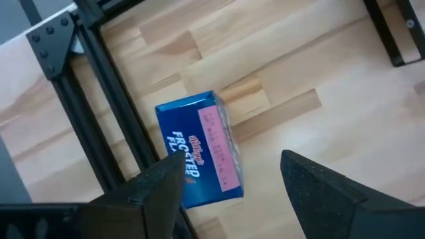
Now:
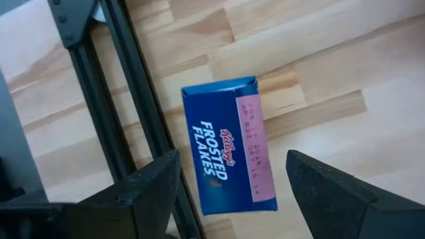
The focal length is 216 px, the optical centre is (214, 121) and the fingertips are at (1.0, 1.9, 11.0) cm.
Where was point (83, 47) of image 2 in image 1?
[65, 77]
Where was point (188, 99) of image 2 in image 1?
[161, 115]
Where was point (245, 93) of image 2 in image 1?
[205, 105]
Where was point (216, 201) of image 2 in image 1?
[193, 195]
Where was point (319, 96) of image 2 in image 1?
[280, 98]
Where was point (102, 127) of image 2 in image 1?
[90, 148]
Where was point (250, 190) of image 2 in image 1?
[219, 182]
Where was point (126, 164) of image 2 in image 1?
[116, 180]
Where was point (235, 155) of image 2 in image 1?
[203, 155]
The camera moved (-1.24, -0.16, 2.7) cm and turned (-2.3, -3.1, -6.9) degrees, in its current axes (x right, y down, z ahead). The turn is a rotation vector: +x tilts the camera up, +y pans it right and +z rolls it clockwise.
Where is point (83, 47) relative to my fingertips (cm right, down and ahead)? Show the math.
In image 1: (65, 77)
Lens distortion: small
Without the rotation = (65, 77) rotated by (2.3, 3.1, 6.9) degrees = (87, 53)
Parallax in y = 53 − 47 = 6 px, too small to triangulate
Depth by eye ≈ 23.0 cm
Right of the camera ≈ -14.1 cm
Down from the camera ≈ -8.0 cm
From the fingertips = (right, down, depth) − fingertips = (-14.1, -8.0, 23.0) − (1.0, 1.9, 11.0) = (-15.1, -9.9, 12.0) cm
Between the fingers? no
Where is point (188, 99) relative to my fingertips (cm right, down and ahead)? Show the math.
In image 1: (161, 115)
Lens distortion: small, but there's too little parallax to triangulate reliably
Depth by eye ≈ 11.0 cm
Right of the camera = (x − centre x) × depth ÷ focal length = (188 − 214) × 11.0 ÷ 216 = -1.3 cm
Down from the camera = (y − centre y) × depth ÷ focal length = (99 − 121) × 11.0 ÷ 216 = -1.1 cm
From the fingertips = (right, down, depth) − fingertips = (-1.3, -1.1, 11.0) − (1.0, 1.9, 11.0) = (-2.3, -3.0, 0.0) cm
Between the fingers? no
